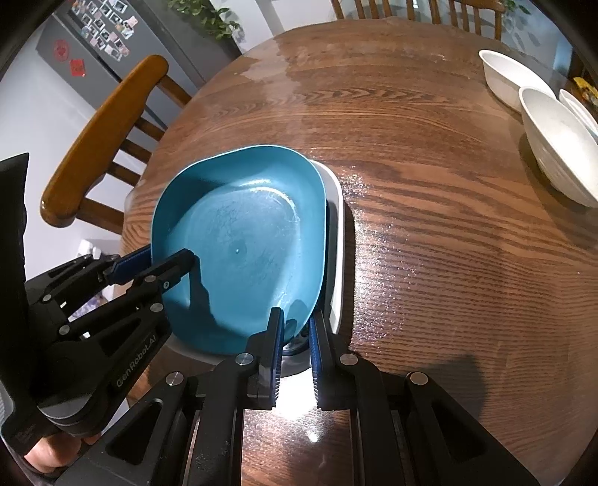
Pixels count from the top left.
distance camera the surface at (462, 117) 6.0 inches.
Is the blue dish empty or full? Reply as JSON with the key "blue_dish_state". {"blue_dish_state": "empty"}
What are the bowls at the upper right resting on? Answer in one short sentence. The bowls are resting on the wooden table.
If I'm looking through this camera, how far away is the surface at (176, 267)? 5.8 inches.
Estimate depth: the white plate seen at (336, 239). 5.5 inches.
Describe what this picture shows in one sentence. A black gripper is at a blue dish stacked over a white one on a brown wooden table, with white bowls at the upper right and wooden chairs around the table.
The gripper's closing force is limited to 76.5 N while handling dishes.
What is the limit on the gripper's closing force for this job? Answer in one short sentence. The closing force is limited to 76.5 N.
